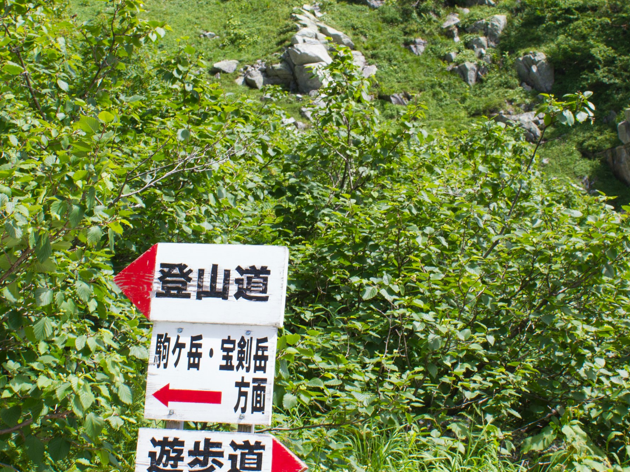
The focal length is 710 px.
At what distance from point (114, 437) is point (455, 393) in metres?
2.35

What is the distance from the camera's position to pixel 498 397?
15.3 feet

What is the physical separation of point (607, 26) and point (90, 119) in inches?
704

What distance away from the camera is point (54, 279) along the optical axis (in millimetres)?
2820

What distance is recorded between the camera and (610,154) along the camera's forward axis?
52.3 feet

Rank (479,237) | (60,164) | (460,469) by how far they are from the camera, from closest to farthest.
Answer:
(60,164) → (460,469) → (479,237)

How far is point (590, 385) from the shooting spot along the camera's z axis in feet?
14.6

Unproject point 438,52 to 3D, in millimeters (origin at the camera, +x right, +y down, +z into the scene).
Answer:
(3243, -4825, 18336)

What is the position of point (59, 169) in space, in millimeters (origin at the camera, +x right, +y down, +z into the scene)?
(-964, -256, 2689)

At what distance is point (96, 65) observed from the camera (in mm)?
4876

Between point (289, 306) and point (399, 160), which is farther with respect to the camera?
point (399, 160)

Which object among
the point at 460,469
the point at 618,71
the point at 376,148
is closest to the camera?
the point at 460,469

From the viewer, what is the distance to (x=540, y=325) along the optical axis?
4583mm

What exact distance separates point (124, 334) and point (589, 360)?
2720 mm

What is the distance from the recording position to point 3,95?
11.3ft

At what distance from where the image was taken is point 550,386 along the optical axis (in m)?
4.60

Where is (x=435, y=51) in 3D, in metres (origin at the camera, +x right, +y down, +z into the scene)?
(3.17, -4.86, 18.40)

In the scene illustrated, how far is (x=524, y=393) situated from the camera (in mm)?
4905

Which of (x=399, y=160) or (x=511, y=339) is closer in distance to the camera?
(x=511, y=339)

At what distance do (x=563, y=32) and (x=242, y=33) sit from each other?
8.23 m

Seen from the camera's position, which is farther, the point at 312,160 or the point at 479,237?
the point at 312,160

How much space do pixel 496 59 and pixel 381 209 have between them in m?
14.5

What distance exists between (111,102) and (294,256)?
5.28 ft
